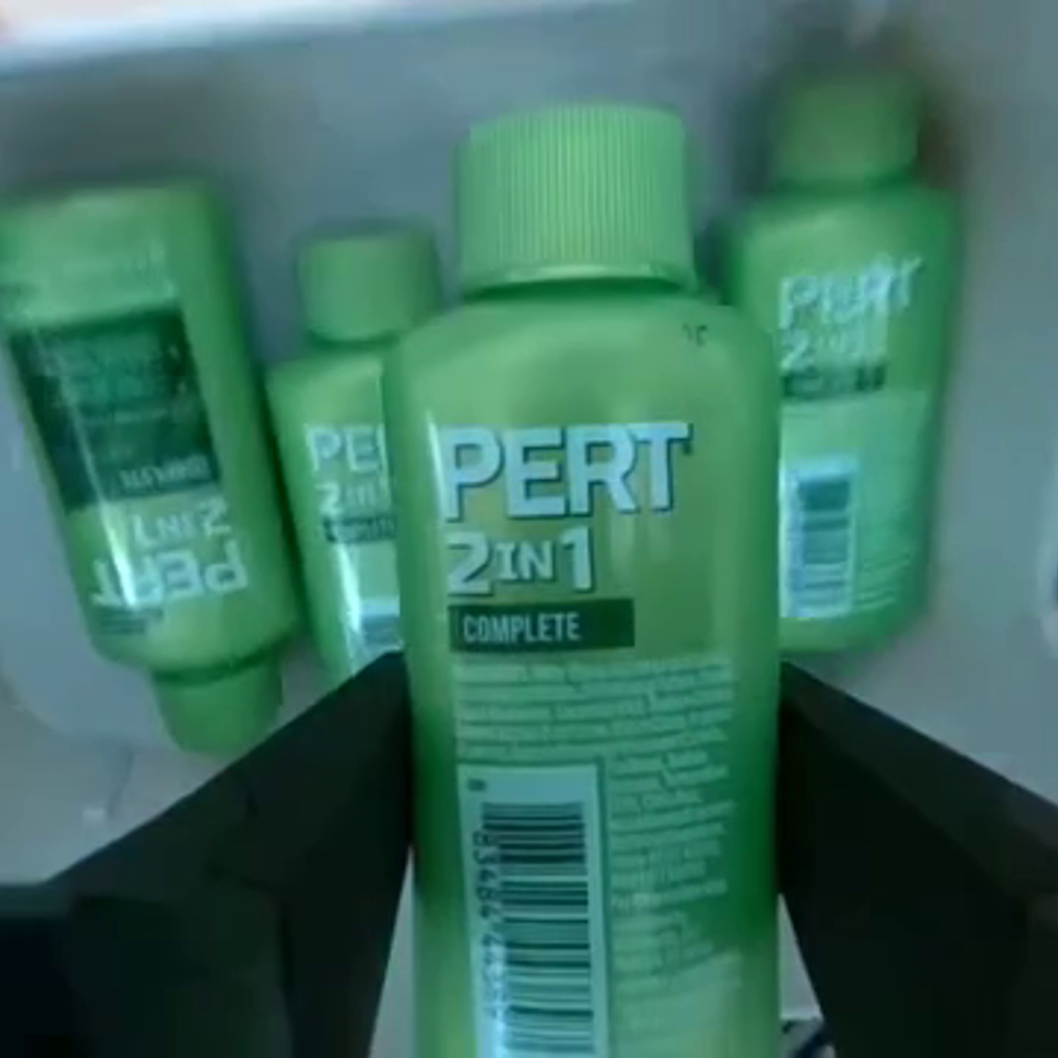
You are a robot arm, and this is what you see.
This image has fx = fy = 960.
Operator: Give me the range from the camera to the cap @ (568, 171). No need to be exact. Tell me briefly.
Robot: The distance from the camera to the cap @ (568, 171) is 8 centimetres.
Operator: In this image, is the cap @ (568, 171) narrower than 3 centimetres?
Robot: Yes
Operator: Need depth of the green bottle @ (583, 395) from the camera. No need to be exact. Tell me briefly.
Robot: The green bottle @ (583, 395) is at a depth of 8 centimetres.
